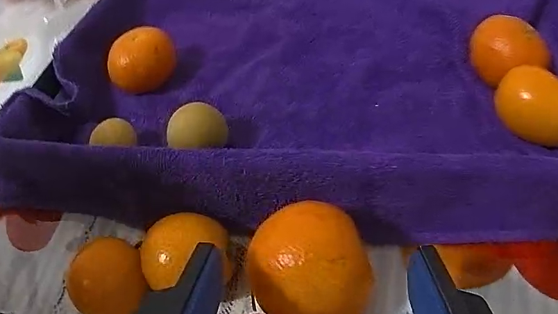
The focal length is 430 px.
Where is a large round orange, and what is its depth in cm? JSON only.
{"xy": [308, 267], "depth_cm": 11.8}
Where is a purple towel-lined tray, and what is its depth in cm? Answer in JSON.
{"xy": [341, 190], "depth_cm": 14.3}
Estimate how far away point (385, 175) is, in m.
0.137
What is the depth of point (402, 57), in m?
0.224
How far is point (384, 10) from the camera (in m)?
0.258
